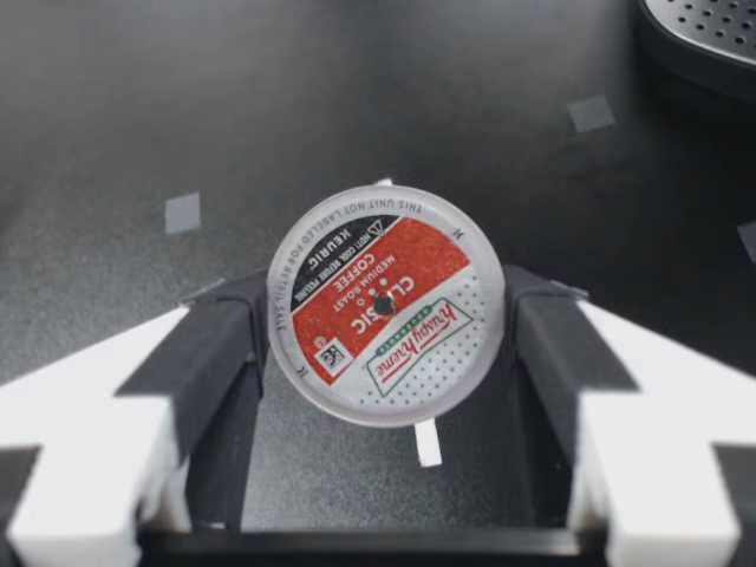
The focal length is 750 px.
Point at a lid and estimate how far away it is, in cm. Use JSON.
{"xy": [386, 278], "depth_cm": 12.2}
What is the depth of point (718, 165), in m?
0.35
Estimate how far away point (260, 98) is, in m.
0.43
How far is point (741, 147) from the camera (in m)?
0.35
